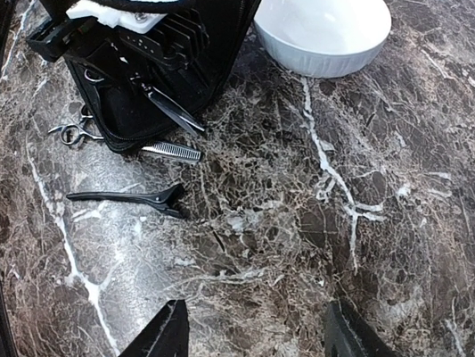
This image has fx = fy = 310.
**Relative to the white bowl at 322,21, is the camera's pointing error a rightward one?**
no

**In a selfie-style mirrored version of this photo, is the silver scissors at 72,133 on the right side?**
yes

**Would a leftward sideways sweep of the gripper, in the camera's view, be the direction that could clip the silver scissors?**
yes

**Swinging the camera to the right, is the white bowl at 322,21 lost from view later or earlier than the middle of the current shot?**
later

